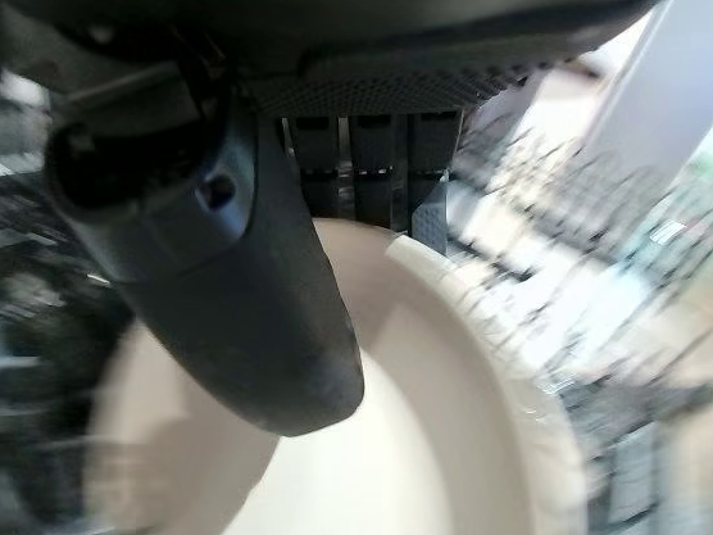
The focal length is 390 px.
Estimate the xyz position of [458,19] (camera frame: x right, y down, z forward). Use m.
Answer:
(0.011, -0.028, 0.045)

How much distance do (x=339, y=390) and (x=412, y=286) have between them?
35 millimetres

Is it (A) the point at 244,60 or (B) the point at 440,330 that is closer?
(A) the point at 244,60

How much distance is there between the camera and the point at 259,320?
0.207 feet

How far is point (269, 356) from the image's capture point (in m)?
0.069

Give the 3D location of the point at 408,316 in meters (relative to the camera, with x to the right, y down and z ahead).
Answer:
(0.015, 0.014, 0.115)

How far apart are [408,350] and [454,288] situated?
0.032 m

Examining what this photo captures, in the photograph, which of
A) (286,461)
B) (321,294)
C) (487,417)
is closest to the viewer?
(321,294)

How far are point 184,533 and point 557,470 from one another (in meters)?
0.135

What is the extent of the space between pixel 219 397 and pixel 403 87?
65mm

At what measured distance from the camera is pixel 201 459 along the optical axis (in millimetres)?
149

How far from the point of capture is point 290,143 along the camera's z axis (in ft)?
0.346

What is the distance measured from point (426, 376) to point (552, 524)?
4.8cm

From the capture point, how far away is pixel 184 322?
60 mm

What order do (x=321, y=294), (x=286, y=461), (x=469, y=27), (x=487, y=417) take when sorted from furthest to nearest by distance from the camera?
1. (x=286, y=461)
2. (x=487, y=417)
3. (x=321, y=294)
4. (x=469, y=27)

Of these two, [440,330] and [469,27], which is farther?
[440,330]

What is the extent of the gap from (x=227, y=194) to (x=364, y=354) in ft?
0.317

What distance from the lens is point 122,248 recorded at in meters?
0.049

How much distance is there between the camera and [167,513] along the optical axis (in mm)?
144

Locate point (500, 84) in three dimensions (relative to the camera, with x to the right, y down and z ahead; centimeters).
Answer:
(2.2, -2.8, 6.1)

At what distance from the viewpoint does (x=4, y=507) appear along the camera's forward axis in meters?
0.165

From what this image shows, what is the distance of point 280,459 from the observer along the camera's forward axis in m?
0.150
